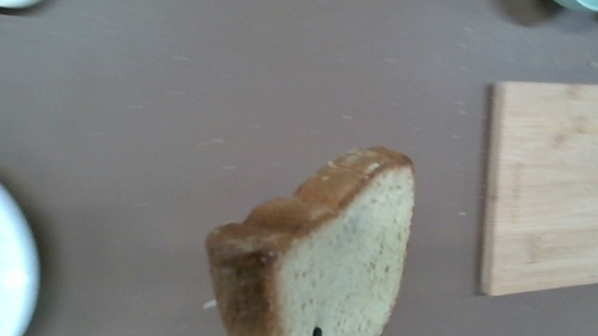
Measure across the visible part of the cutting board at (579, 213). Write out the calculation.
Actual size ~ 23.6 cm
Edges: (576, 285), (585, 86)
Size in pixels = sqrt((585 - 576)**2 + (285 - 86)**2) = 199 px
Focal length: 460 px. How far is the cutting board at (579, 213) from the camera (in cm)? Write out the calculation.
Distance from the camera = focal length * actual size / size in pixels = 460 * 23.6 / 199 = 54.6 cm
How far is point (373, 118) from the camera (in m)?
0.461
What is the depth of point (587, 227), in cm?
54.5
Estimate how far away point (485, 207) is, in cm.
51.4
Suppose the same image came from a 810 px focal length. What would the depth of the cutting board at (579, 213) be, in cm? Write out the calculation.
Distance from the camera = focal length * actual size / size in pixels = 810 * 23.6 / 199 = 96.1 cm
